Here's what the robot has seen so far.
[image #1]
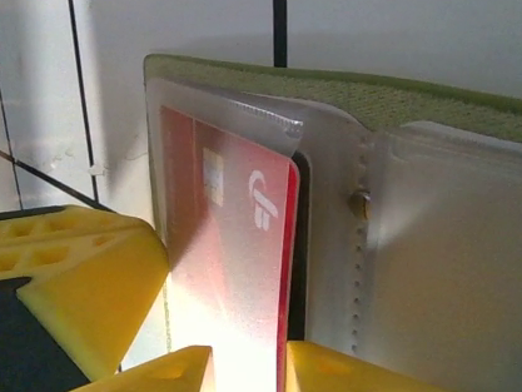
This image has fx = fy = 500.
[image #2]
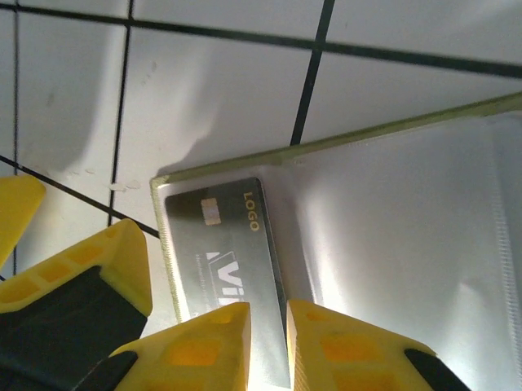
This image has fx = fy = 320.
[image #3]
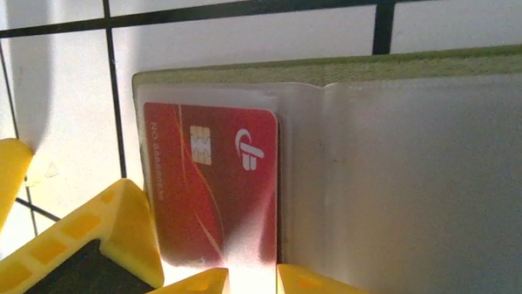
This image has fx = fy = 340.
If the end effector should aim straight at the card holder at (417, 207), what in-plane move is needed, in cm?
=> right by 3.7 and up by 2.8
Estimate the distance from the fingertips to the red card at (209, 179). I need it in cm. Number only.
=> 3.2
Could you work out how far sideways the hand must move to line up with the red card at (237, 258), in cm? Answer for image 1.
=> left by 0.2
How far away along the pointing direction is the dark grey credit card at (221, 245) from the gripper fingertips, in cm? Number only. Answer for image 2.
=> 4.6
